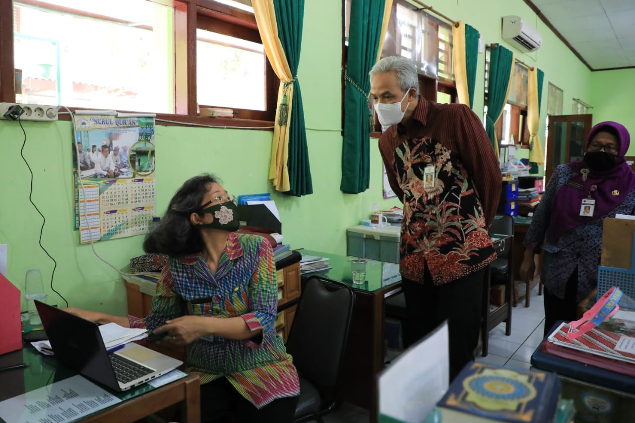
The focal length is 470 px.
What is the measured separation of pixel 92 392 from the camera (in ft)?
3.80

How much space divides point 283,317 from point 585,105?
1104 centimetres

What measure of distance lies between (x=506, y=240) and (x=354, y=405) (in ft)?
5.35

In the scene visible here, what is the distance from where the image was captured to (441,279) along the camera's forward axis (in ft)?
5.88

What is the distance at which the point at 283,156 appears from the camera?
2730 mm

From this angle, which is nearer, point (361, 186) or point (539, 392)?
point (539, 392)

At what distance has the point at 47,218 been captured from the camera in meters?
1.88

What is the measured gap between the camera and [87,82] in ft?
6.85

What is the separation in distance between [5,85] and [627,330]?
2201 mm

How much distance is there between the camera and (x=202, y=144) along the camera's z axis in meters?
2.43

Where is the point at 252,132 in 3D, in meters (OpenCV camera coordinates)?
(-0.37, -0.45, 2.69)

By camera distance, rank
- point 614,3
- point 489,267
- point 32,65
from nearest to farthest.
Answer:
point 32,65, point 489,267, point 614,3

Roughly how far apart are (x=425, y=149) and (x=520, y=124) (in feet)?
19.8

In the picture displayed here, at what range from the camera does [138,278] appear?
2.06 meters

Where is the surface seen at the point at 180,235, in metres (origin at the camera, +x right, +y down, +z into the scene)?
(-0.45, 0.08, 1.54)

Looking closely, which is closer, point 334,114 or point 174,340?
point 174,340

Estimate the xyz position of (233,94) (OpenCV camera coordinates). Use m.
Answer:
(-0.49, -0.68, 2.74)

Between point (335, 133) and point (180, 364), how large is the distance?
2254 mm

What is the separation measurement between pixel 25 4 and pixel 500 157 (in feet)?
18.1

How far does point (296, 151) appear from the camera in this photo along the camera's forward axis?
2.76m

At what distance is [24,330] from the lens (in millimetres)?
1643

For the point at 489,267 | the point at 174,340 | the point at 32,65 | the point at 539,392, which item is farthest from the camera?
the point at 489,267
